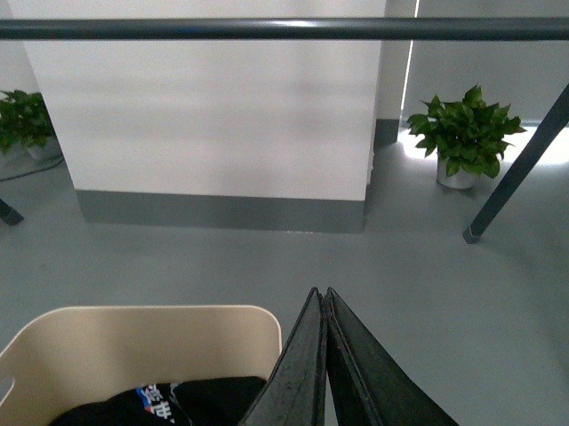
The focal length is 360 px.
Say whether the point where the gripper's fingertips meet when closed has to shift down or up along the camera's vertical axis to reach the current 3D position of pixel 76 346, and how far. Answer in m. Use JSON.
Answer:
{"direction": "down", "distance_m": 0.174}

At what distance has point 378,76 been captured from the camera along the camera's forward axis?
0.843 metres

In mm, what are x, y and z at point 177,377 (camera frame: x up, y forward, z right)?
(-271, 593, -181)

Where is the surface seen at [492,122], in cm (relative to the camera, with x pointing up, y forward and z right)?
(33.1, 121.5, 72.0)

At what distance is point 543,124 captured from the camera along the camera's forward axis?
2.312 feet

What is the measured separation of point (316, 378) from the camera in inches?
2.60

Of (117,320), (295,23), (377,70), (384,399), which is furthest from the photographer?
(377,70)

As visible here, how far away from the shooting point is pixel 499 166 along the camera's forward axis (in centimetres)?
118.4

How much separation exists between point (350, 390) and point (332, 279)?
856 mm

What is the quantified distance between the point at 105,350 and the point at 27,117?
1.494m

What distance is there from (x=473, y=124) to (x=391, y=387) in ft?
4.450

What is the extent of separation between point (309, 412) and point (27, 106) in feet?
6.478

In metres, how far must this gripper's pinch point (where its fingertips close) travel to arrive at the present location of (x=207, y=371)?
0.554

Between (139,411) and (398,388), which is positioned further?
(139,411)

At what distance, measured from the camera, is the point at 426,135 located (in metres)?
1.276

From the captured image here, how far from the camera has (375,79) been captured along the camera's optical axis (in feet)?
2.730

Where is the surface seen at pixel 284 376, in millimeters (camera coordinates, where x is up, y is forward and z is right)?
(-30, 66, 0)

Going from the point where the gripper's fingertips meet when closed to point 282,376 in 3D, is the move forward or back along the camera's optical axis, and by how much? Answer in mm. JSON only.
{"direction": "back", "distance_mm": 34}

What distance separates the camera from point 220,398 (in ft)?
1.811

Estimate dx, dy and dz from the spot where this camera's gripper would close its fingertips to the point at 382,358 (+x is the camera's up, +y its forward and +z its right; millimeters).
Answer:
(-6, -29, 12)

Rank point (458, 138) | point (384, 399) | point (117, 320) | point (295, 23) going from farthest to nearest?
point (458, 138), point (117, 320), point (295, 23), point (384, 399)

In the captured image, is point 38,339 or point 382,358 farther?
point 38,339

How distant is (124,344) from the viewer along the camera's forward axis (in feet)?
1.809

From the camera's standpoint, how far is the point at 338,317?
8.4 cm

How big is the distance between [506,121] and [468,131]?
151mm

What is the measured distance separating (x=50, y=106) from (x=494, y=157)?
4.533 feet

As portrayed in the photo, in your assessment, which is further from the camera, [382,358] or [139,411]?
[139,411]
